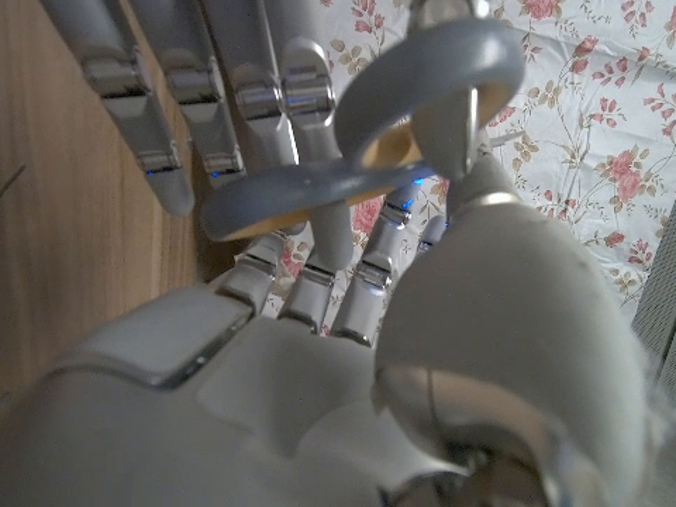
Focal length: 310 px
Operator: Please tell me the depth of the point at (597,47) as seen from the camera. Tell me briefly.
Robot: It's 54.9 centimetres away.
Operator: how far away is the point at (218,113) from the camera in this shot
Tell me briefly.
Robot: Roughly 13.6 centimetres.
Operator: Distance between the point at (597,47) and the point at (127,42) please
Tell me briefly.
Robot: approx 77.3 centimetres
Operator: Out of the point at (359,44) and the point at (127,42), which is closer in? Tell me briefly.
Robot: The point at (127,42) is closest.
Operator: how far is the point at (320,134) from the point at (599,147) in real life
Tell me briefly.
Robot: roughly 73.8 centimetres
Operator: So how far away from us is the point at (320,134) in this picture? Tell me briefly.
Robot: I'd say 11.0 centimetres.
